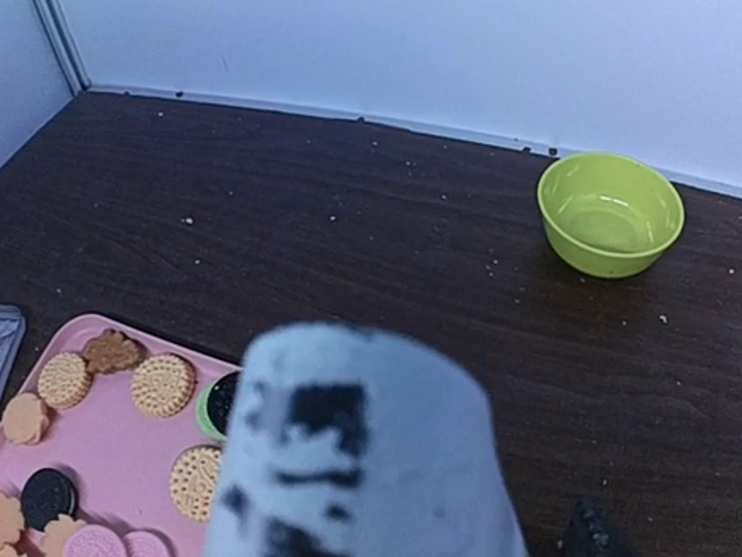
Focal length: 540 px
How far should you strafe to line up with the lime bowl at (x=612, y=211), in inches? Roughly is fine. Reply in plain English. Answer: Roughly 6 inches right for the lime bowl at (x=612, y=211).
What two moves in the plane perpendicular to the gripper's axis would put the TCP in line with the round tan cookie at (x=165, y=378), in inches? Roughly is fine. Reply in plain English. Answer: The alignment correction needed for the round tan cookie at (x=165, y=378) in the gripper's frame is 8 inches left and 5 inches down.
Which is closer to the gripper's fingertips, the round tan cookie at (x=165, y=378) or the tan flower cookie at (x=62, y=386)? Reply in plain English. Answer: I'd say the round tan cookie.
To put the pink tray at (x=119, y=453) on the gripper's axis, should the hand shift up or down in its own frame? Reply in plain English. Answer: For pointing at the pink tray at (x=119, y=453), the required vertical shift in gripper coordinates is down.
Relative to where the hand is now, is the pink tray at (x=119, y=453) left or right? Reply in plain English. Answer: Hmm, left.
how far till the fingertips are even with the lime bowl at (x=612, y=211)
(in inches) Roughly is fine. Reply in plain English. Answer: About 13 inches along the axis.
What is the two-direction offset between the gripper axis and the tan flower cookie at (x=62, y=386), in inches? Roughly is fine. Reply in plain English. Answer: To line the gripper up with the tan flower cookie at (x=62, y=386) in its own frame, it should move 11 inches left and 6 inches down.
